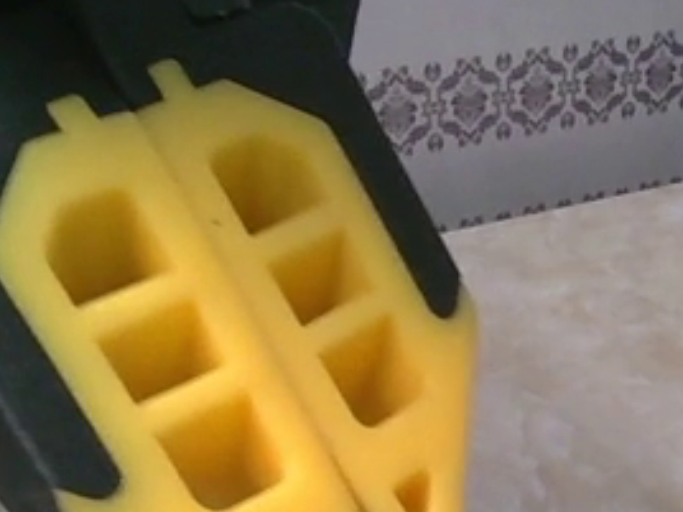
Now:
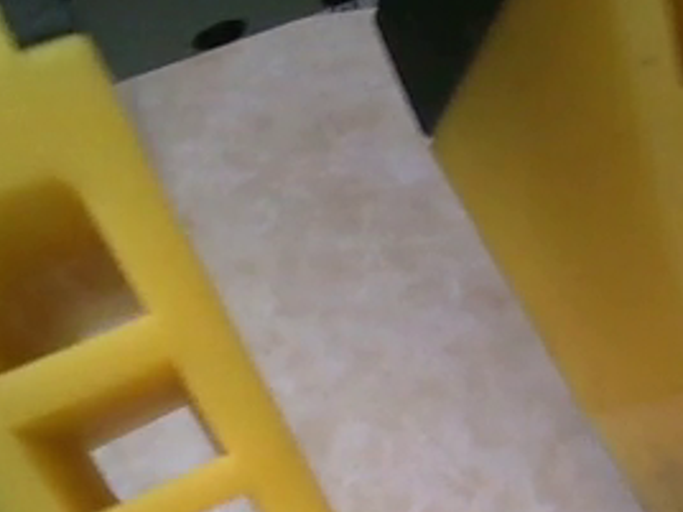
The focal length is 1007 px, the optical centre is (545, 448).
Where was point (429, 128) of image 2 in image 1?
moved
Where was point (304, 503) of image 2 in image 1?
moved
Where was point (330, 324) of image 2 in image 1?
out of view
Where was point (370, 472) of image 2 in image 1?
out of view
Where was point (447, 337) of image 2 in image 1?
out of view
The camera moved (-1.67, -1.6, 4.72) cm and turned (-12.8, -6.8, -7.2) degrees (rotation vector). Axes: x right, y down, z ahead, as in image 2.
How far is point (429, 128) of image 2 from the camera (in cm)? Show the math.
Match in image 1: it moved, so can't triangulate
Depth ≈ 11.7 cm
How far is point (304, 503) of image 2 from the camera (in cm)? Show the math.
Match in image 1: it moved, so can't triangulate
Depth ≈ 7.1 cm
